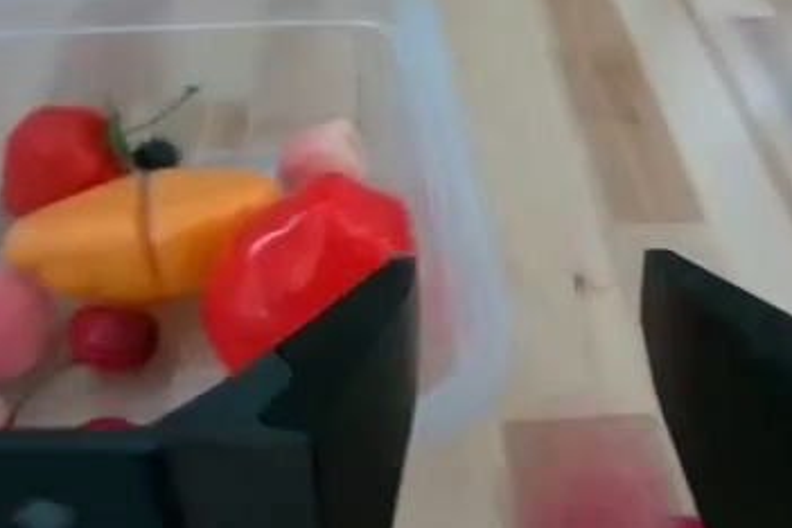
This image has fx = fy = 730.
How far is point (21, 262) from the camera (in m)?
0.20
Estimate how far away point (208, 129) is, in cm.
29.4
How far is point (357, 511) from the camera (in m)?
0.07
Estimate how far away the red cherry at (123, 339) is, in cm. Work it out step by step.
Real span: about 2.2 cm
Endpoints: (71, 339), (156, 339)
Span in the image = 156 - 71 = 85 px
Depth = focal length * real span / span in the image = 730 * 2.2 / 85 = 18.9 cm
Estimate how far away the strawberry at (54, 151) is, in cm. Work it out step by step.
Real span: about 3.6 cm
Endpoints: (2, 173), (111, 129)
Span in the image = sqrt((111 - 2)^2 + (173 - 129)^2) = 118 px
Depth = focal length * real span / span in the image = 730 * 3.6 / 118 = 22.3 cm
